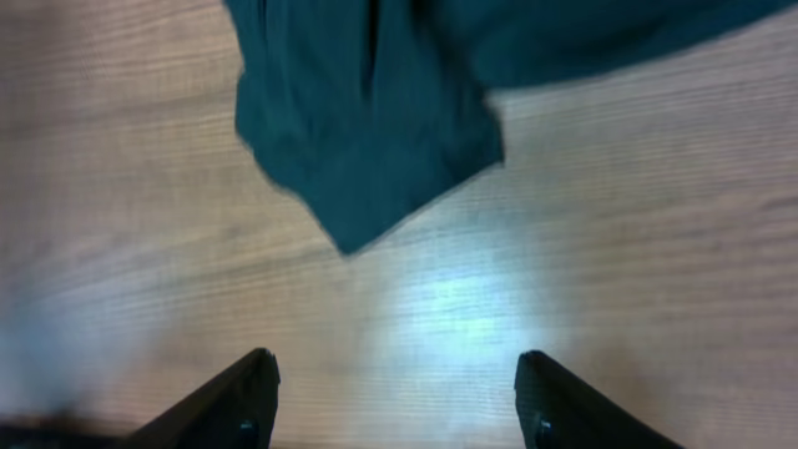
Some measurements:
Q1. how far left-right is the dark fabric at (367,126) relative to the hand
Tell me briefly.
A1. 17 mm left, approximately.

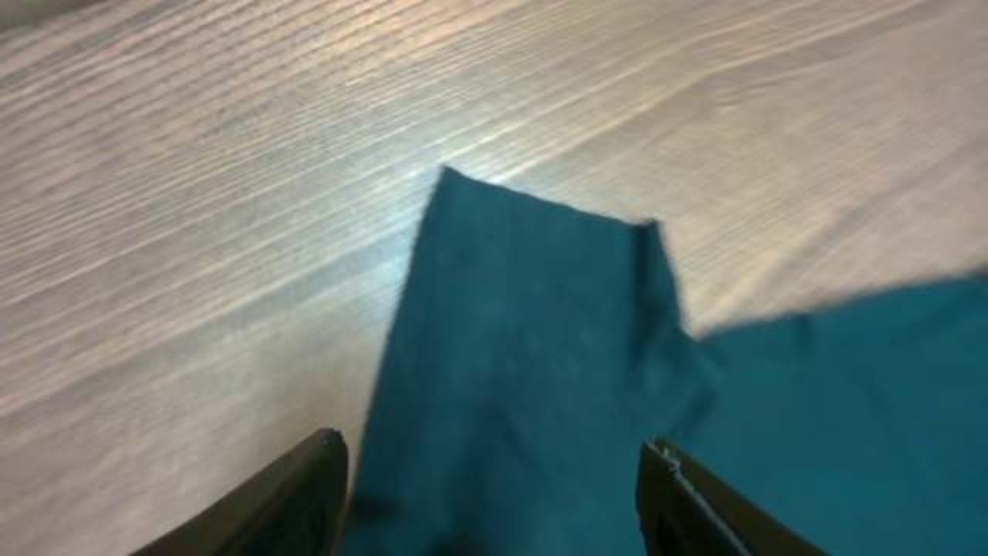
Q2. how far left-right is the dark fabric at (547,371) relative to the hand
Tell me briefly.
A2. 25 mm right, approximately.

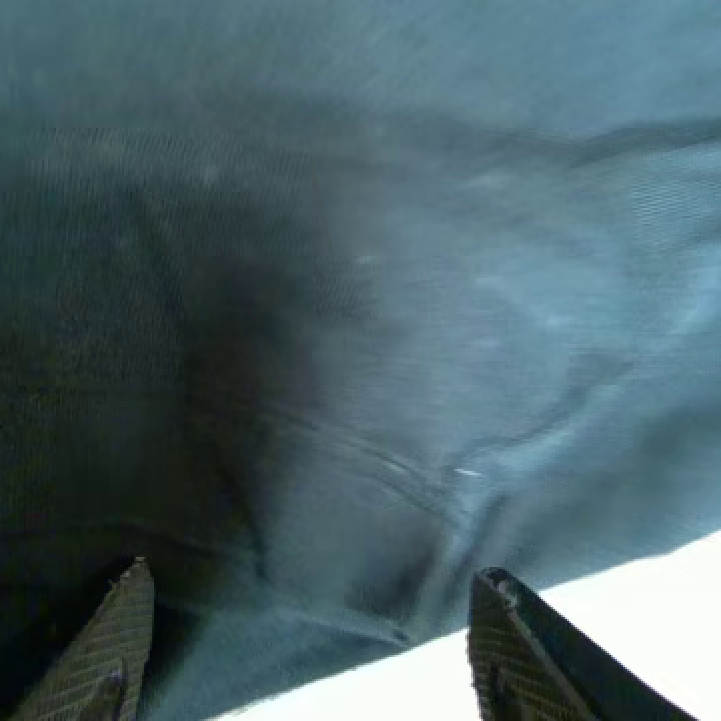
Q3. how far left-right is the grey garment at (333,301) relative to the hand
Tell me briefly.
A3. 4 mm right, approximately.

